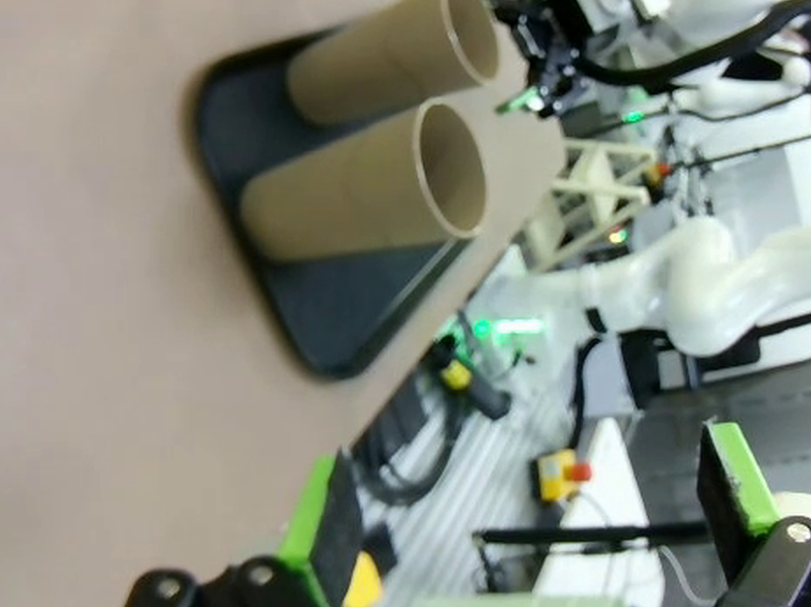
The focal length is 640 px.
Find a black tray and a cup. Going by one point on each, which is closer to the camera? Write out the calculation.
Black tray: at (341, 307), depth: about 50.8 cm
Cup: at (395, 185), depth: about 35.5 cm
Comparison: 35.5 < 50.8
Closer to the camera: cup
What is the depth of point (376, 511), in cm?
70.1
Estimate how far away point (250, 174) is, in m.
0.445
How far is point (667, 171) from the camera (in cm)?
252.6
